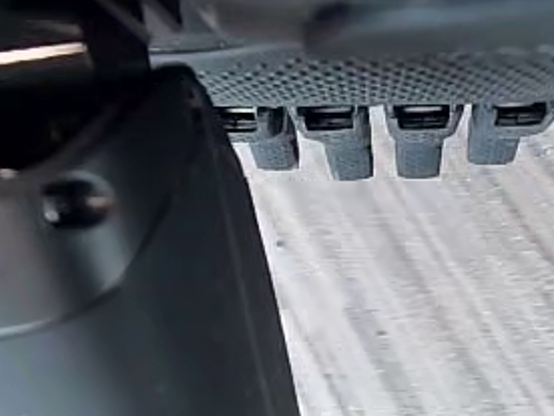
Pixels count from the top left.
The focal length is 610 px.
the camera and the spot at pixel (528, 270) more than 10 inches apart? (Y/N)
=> Y.
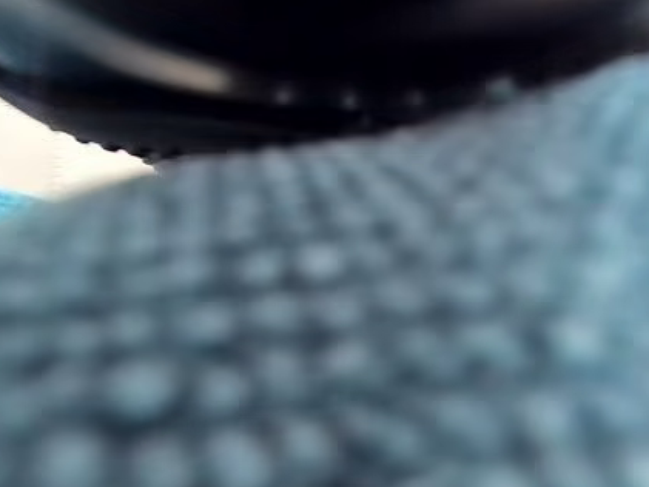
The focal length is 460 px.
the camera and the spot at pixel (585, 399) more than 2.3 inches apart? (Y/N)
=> N.
